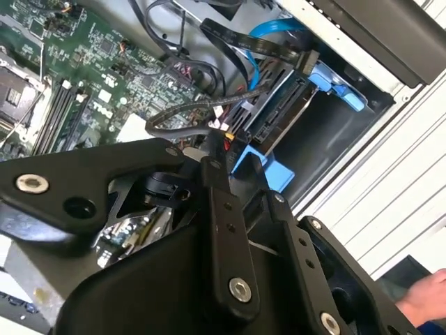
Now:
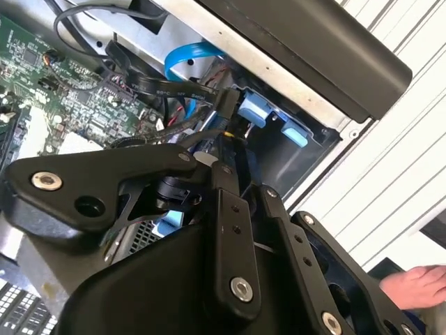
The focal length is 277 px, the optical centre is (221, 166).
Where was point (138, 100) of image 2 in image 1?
[194, 86]
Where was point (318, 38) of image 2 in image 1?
[381, 14]
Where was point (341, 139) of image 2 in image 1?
[394, 102]
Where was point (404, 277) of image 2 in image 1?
[432, 280]
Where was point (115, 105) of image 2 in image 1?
[175, 89]
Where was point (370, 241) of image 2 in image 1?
[400, 233]
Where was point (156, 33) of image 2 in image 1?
[230, 19]
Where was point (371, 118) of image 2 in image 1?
[421, 84]
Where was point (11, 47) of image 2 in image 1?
[91, 37]
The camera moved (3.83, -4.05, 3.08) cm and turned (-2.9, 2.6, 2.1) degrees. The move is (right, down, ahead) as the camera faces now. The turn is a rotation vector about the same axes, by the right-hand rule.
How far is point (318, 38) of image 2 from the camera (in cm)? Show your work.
In image 1: (381, 14)
Lens distortion: small
Corrected for the turn = (381, 14) rotated by (2.9, -2.6, -2.1) degrees = (363, -6)
Shift in x = 363 − 318 = 45 px
Pixels from centre = 363 − 221 = 142 px
Depth = (focal length × move right − pixels from centre × move ahead) / shift = (277 × 3.83 − 142 × 3.08) / 45 = (1060.91 − 437.36) / 45 = 623.55 / 45 = 13.9 cm
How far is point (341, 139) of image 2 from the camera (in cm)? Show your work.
In image 1: (394, 102)
Lens distortion: small
Corrected for the turn = (394, 102) rotated by (2.9, -2.6, -2.1) degrees = (377, 83)
Shift in y = 83 − 139 = -56 px
Pixels from centre = 83 − 166 = -83 px
Depth = (focal length × move down − pixels from centre × move ahead) / shift = (277 × (-4.05) − (-83) × 3.08) / (-56) = (-1121.85 − (-255.64)) / (-56) = -866.21 / (-56) = 15.5 cm
